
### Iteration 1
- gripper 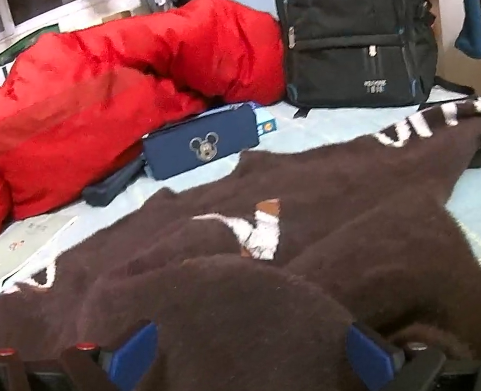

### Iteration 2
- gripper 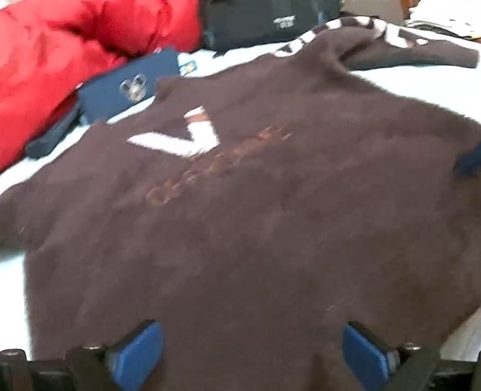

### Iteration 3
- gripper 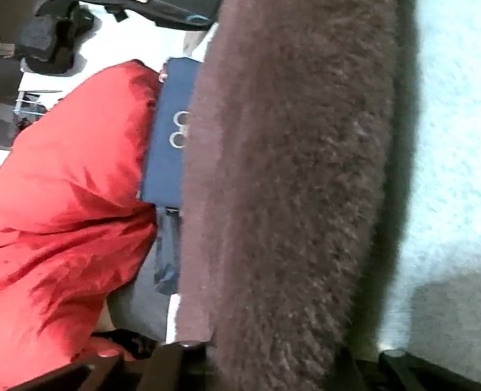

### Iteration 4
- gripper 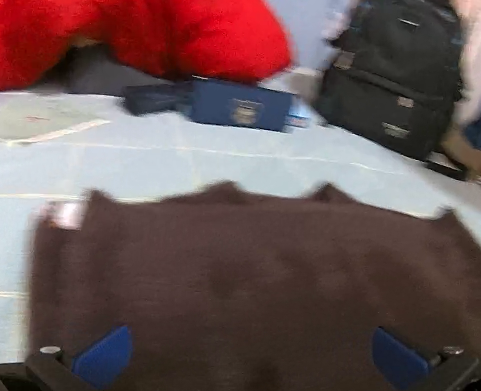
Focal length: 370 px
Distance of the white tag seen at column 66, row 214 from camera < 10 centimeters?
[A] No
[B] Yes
[A] No
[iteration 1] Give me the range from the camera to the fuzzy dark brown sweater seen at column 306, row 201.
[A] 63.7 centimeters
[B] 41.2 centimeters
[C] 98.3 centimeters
[B] 41.2 centimeters
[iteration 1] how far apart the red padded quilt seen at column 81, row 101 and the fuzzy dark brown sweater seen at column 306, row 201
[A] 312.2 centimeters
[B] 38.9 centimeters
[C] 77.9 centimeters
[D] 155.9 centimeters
[B] 38.9 centimeters
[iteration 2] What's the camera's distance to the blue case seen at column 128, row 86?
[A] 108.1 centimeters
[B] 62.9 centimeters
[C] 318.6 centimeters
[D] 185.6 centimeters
[B] 62.9 centimeters
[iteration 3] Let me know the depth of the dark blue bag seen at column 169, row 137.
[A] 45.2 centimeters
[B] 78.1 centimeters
[A] 45.2 centimeters
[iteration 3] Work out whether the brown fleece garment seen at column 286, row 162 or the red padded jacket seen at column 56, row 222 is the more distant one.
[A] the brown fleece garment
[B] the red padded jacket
[B] the red padded jacket
